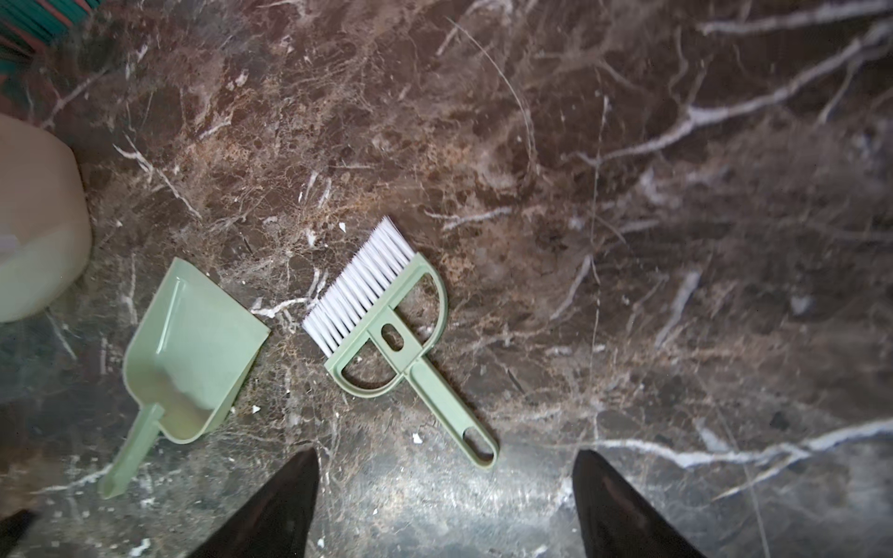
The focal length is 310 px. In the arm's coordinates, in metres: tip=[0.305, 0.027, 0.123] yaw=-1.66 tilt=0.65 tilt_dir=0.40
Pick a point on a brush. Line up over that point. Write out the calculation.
Brush: at (387, 334)
Going straight down, the gripper lands at: (499, 391)
Error right in the picture ≈ -0.081 m
Error up in the picture ≈ 0.033 m
Picture right, in the arm's axes = (cos(yaw), sin(yaw)) = (cos(-1.66), sin(-1.66)) = (-0.089, -0.996)
Picture up, in the arm's axes = (-sin(yaw), cos(yaw)) = (0.996, -0.089)
Move = error right * picture right + error up * picture up = -0.081 * (-0.089, -0.996) + 0.033 * (0.996, -0.089) = (0.040, 0.078) m
Target = tip + move = (0.305, 0.027) + (0.040, 0.078) = (0.345, 0.105) m
Distance to move = sqrt(0.040^2 + 0.078^2) = 0.088 m
Lined up before moving (within 0.02 m)? 0.088 >= 0.02, so no
